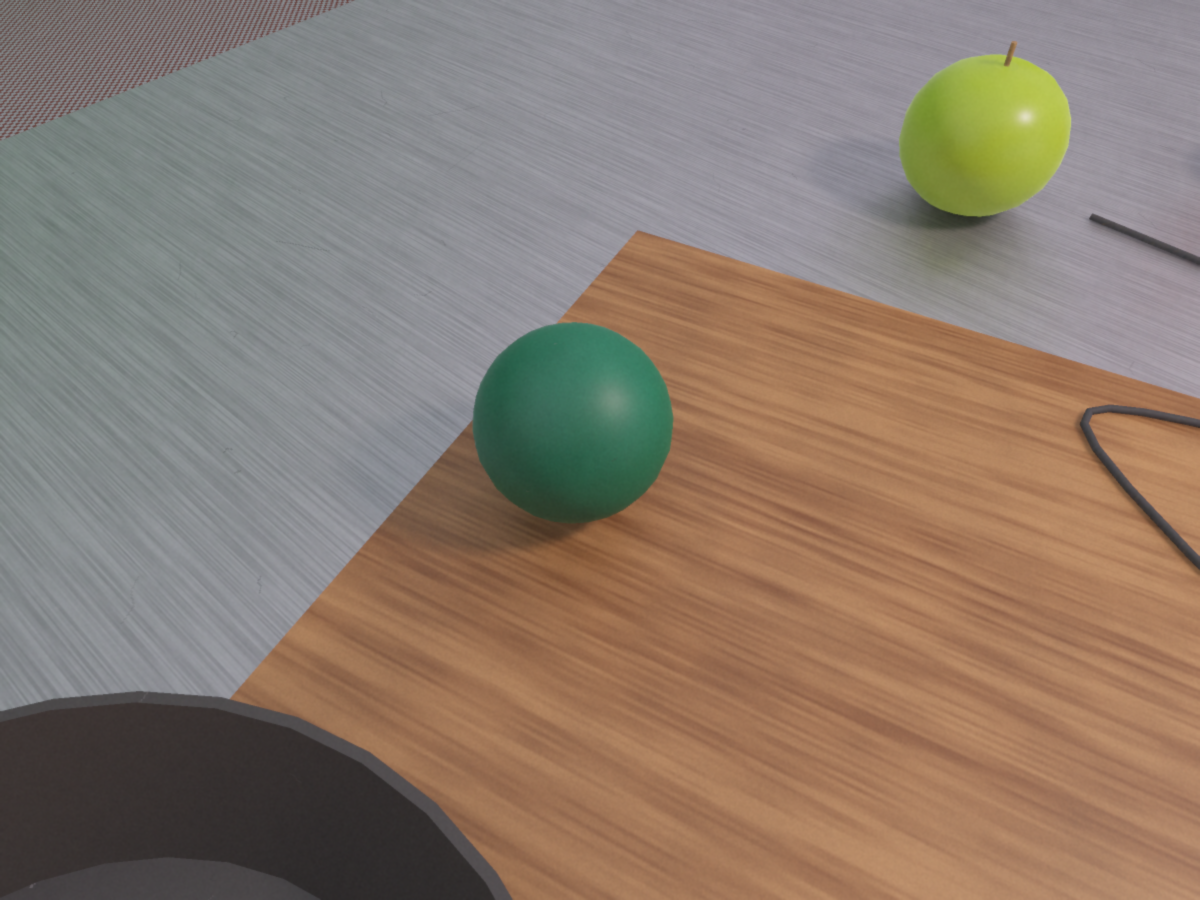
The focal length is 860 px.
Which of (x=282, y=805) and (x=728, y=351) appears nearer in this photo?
(x=282, y=805)

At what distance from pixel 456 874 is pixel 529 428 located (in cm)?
12.1

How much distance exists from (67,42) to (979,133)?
2513 mm

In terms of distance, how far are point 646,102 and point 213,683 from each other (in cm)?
39.2

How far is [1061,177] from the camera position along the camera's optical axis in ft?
1.464

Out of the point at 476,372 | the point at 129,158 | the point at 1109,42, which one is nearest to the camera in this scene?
the point at 476,372

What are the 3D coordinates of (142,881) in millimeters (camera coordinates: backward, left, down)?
(-224, 118, 112)

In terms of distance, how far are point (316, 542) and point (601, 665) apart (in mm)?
109

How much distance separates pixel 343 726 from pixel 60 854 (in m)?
0.075

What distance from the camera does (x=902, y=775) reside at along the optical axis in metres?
0.243

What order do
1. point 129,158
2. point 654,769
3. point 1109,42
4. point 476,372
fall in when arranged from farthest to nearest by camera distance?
point 1109,42
point 129,158
point 476,372
point 654,769

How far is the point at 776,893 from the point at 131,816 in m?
0.168

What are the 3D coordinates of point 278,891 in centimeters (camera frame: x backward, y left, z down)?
(-22.2, 8.2, 11.3)

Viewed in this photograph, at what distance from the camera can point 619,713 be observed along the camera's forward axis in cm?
25.7

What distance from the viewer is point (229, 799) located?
0.220 metres

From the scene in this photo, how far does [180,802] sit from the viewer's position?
22.1 centimetres

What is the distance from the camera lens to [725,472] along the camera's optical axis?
0.318 m

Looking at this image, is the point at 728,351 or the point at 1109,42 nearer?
the point at 728,351

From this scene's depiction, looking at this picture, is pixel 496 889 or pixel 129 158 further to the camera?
pixel 129 158

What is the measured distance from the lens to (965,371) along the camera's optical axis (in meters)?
0.351

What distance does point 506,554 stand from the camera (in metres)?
0.295

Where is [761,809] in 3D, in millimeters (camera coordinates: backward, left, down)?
(-238, -44, 99)

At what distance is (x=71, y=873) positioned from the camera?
22.5 cm
